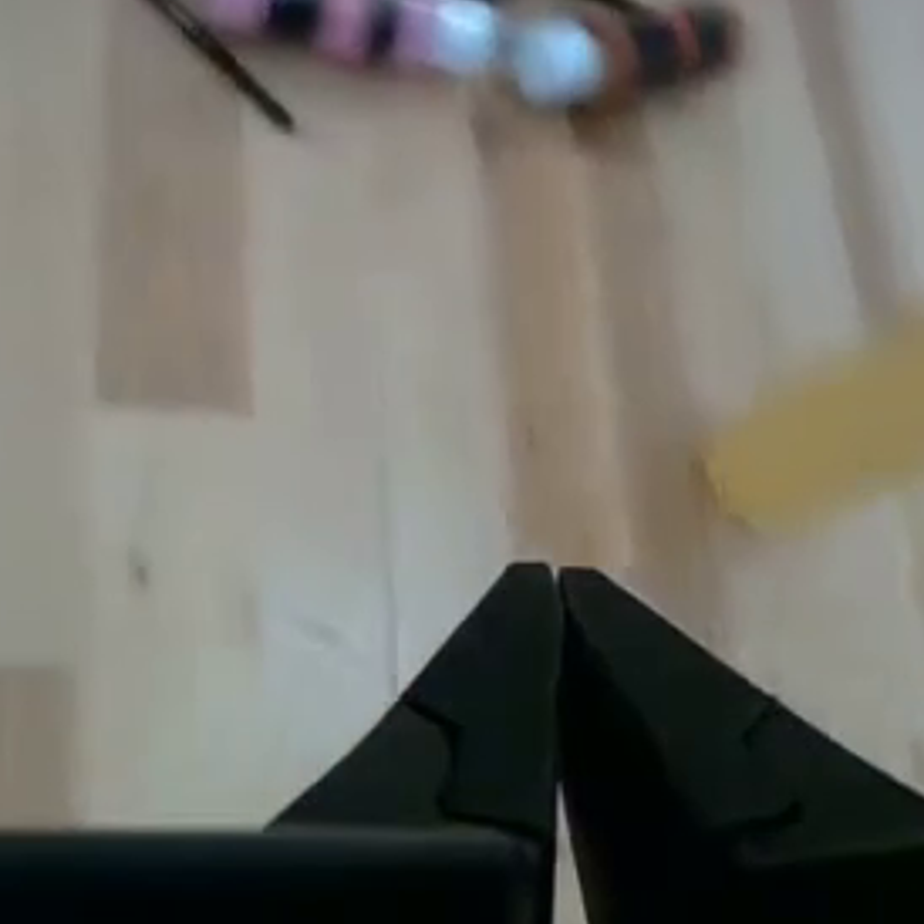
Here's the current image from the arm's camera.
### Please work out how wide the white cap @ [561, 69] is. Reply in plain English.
The breadth of the white cap @ [561, 69] is about 1.3 in.

